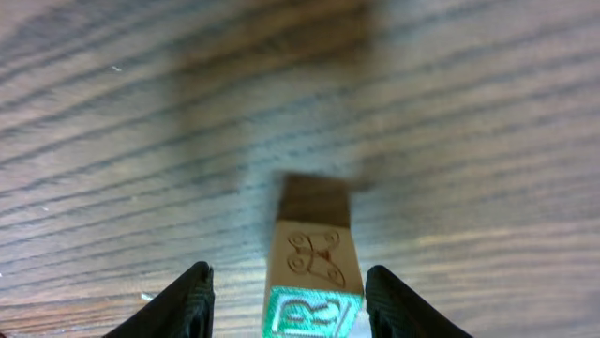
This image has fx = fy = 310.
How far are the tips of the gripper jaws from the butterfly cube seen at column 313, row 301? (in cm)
0.9 cm
